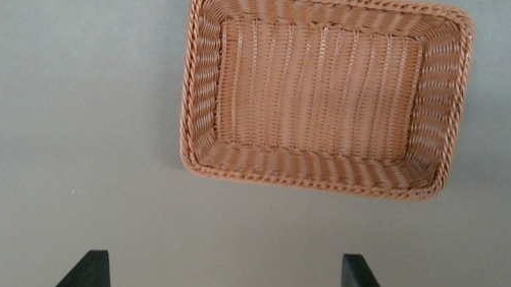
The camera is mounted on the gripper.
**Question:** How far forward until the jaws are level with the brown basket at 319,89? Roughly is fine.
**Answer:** ~0.39 m

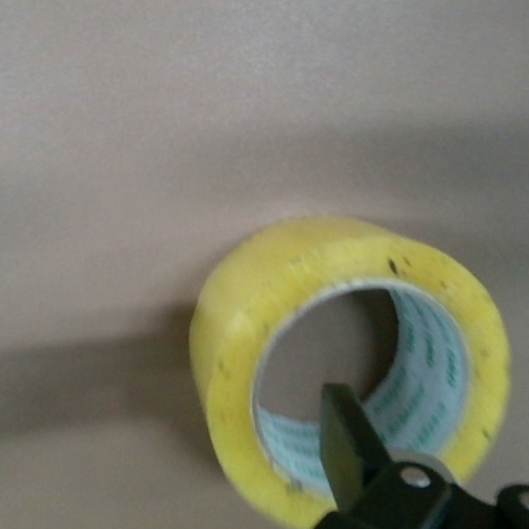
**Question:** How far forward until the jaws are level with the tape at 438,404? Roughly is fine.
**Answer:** ~0.04 m

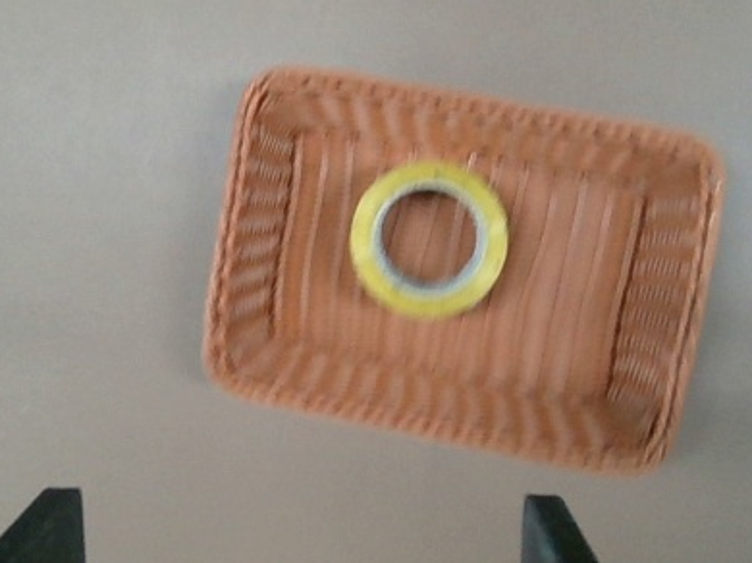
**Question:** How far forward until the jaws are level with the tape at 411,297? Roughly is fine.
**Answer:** ~0.39 m

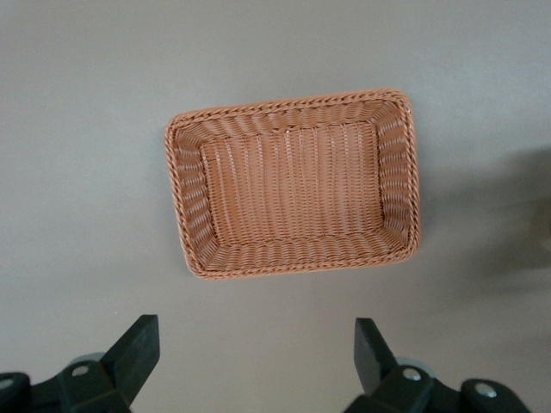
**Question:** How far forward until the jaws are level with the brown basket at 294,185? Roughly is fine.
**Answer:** ~0.38 m

